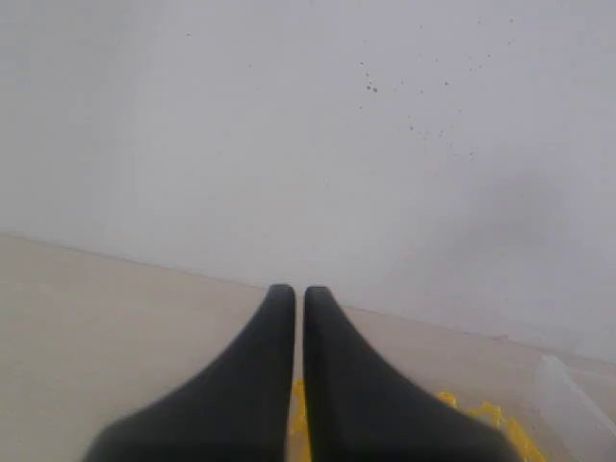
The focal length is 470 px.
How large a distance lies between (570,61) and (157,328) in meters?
0.588

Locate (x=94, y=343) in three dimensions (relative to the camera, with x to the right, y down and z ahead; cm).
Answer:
(-22.0, 13.9, 49.8)

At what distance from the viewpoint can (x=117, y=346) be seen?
19.70 inches

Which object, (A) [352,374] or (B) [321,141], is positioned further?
(B) [321,141]

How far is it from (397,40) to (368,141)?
13.1 cm

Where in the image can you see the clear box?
(569, 395)

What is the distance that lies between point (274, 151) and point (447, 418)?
0.601 meters

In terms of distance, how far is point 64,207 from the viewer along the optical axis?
0.691m

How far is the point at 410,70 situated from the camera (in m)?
0.598

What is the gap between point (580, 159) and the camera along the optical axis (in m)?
0.630

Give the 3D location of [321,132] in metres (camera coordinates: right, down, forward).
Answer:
(0.021, -0.104, 0.637)

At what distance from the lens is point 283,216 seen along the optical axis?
686 mm

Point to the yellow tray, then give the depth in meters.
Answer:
(481,412), 0.507 meters

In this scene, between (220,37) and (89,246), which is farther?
(89,246)

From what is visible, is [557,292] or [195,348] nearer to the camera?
[195,348]

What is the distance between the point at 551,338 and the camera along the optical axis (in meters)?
0.733

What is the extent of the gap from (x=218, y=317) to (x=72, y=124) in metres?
0.329

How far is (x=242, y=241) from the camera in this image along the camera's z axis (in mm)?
700

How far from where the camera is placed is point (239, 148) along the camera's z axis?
2.137 ft
